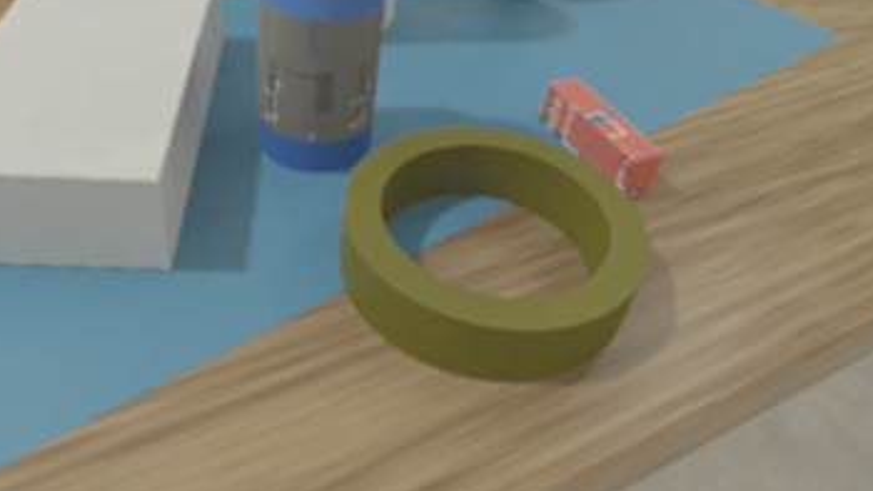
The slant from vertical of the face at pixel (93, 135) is 90 deg.
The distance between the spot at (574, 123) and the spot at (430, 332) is 137 mm.
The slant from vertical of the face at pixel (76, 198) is 0 deg.
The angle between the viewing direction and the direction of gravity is 48 deg.
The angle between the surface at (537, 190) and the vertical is 0 deg.
